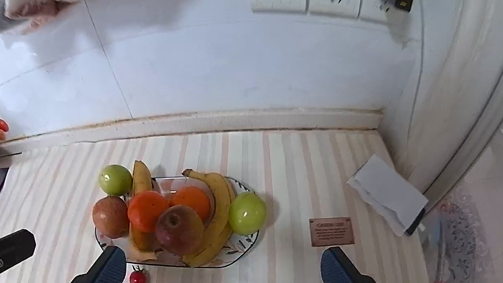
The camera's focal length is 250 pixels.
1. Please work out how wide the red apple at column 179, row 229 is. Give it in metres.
0.068m.
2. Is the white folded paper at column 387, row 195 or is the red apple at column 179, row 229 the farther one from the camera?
The white folded paper.
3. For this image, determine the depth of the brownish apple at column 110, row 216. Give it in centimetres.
36.0cm.
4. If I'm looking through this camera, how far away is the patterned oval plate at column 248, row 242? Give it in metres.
0.362m.
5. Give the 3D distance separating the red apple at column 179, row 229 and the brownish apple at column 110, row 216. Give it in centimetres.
13.2cm.
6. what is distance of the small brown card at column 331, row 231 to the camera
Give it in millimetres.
379mm.
